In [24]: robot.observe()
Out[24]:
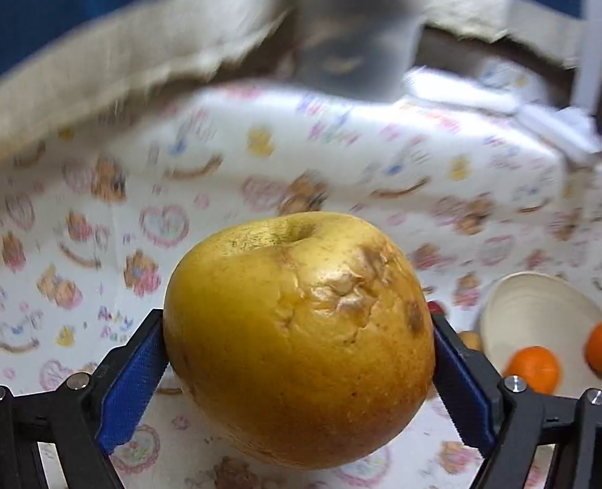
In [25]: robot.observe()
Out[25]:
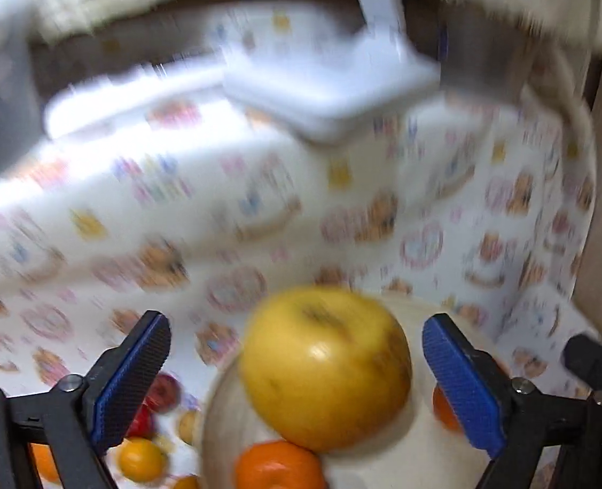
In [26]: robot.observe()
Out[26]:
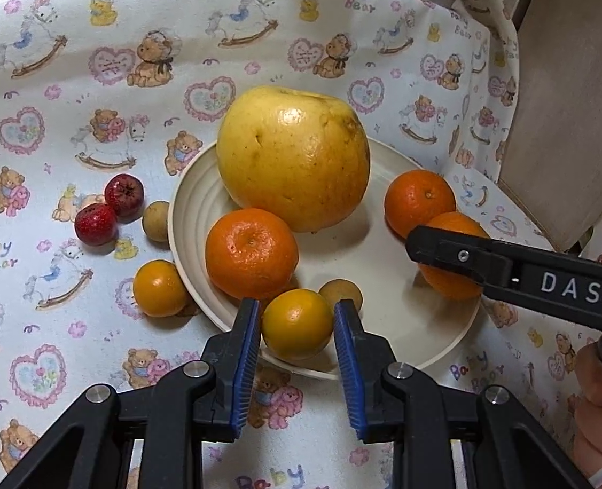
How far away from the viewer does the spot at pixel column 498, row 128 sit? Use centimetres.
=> 31.1 centimeters
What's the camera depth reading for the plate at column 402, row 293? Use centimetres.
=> 19.4 centimeters
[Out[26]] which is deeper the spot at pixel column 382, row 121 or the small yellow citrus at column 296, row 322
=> the spot at pixel column 382, row 121
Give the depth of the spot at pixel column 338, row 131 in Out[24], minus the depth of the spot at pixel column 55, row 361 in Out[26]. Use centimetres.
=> 5.2 centimeters
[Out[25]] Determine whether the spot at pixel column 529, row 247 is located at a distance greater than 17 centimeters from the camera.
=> yes
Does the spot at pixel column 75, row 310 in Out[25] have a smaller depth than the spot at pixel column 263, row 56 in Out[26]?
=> yes
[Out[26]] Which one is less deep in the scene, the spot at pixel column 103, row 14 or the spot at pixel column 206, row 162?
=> the spot at pixel column 103, row 14
